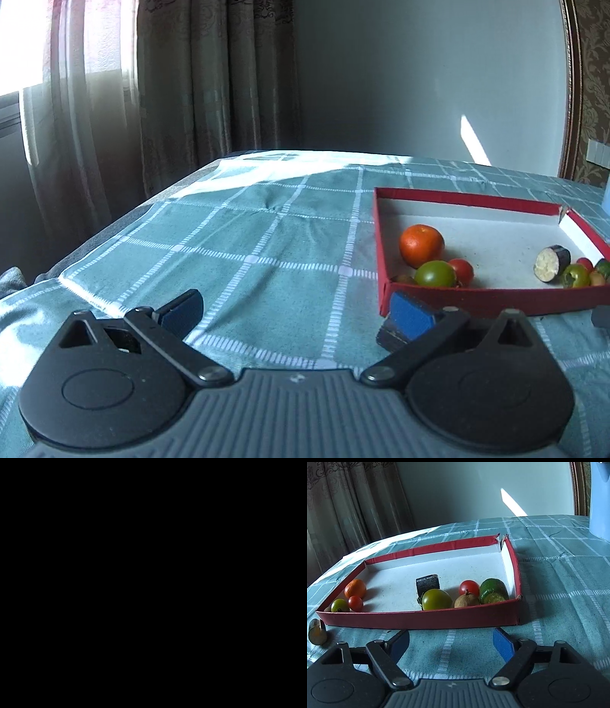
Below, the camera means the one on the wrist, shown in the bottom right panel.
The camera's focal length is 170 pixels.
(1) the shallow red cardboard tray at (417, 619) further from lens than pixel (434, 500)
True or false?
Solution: False
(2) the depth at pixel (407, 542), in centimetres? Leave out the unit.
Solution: 52.1
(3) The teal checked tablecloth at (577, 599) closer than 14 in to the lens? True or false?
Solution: True
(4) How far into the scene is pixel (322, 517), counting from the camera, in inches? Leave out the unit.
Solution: 27.7
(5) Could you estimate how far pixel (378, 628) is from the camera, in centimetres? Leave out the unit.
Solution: 19.7
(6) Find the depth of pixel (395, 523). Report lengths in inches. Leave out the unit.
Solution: 46.5
